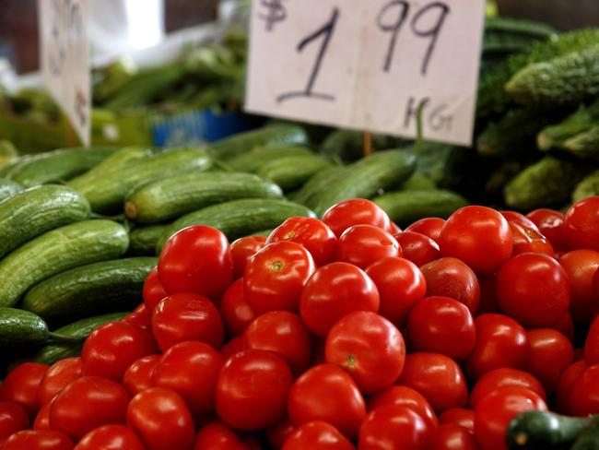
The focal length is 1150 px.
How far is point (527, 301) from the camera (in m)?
0.93
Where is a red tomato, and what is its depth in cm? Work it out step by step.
Pixel: (252, 389)
Endpoints: (233, 427), (272, 353)
Span in the image = sqrt((272 - 233)^2 + (427 - 353)^2) = 84 px
Physical span ≈ 6.1 cm
Depth = focal length * physical span / span in the image = 1150 * 6.1 / 84 = 83.5 cm
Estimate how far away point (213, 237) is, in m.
0.97
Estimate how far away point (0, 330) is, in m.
1.15
